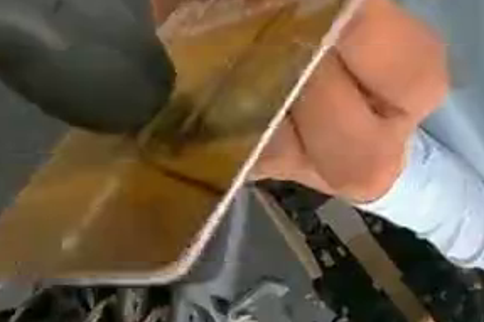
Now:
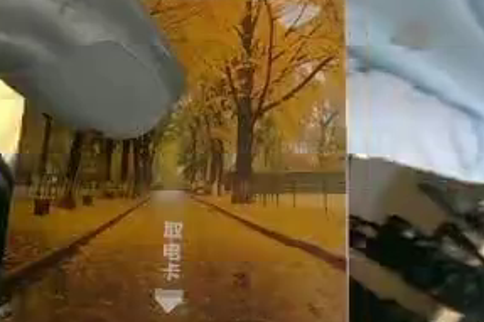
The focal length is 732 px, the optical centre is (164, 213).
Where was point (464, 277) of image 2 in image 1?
[458, 297]
